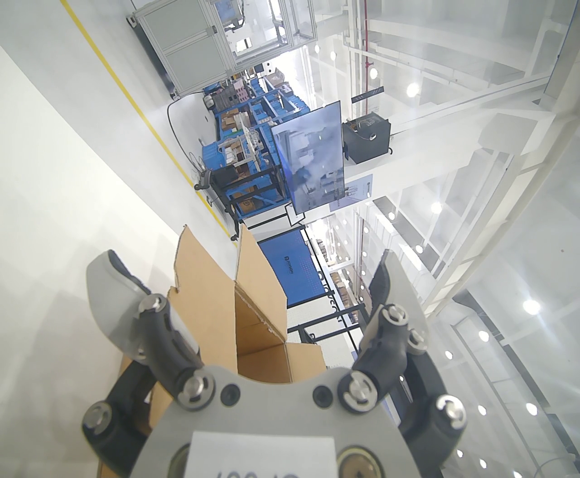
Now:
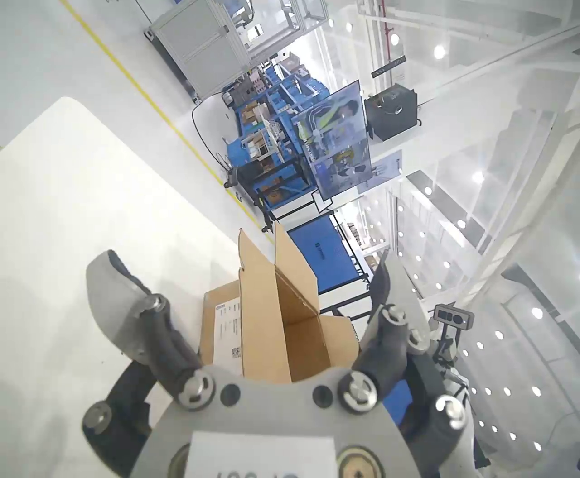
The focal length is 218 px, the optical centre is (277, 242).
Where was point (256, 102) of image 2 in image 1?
[238, 110]
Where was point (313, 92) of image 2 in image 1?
[295, 109]
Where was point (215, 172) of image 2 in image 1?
[186, 172]
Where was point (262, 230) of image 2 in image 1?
[231, 238]
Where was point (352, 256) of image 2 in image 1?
[320, 271]
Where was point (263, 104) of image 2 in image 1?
[245, 113]
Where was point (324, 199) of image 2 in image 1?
[297, 213]
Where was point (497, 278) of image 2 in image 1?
[449, 301]
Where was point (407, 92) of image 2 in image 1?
[382, 121]
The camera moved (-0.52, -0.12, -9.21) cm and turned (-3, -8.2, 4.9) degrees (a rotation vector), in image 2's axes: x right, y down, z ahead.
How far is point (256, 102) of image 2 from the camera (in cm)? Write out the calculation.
Match in image 1: (238, 110)
Lens distortion: small
With the camera's turn undone = (238, 110) rotated by (3, 8.2, -4.9) degrees = (257, 99)
Parallax in y = 99 - 102 = -3 px, too small to triangulate
Estimated depth ≈ 436.3 cm
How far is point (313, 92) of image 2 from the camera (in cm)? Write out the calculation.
Match in image 1: (295, 109)
Lens distortion: small
With the camera's turn undone = (295, 109) rotated by (3, 8.2, -4.9) degrees = (315, 88)
Parallax in y = 88 - 92 = -4 px, too small to triangulate
Estimated depth ≈ 399.2 cm
